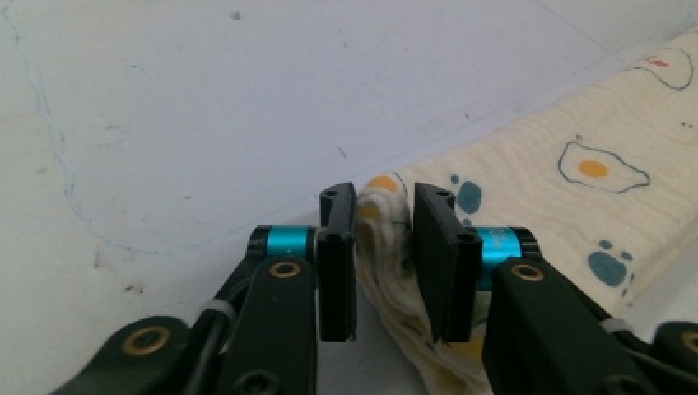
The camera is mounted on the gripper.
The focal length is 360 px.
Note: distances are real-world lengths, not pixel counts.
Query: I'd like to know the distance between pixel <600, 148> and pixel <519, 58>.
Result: roughly 90 millimeters
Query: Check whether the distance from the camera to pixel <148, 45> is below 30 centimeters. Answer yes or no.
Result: yes
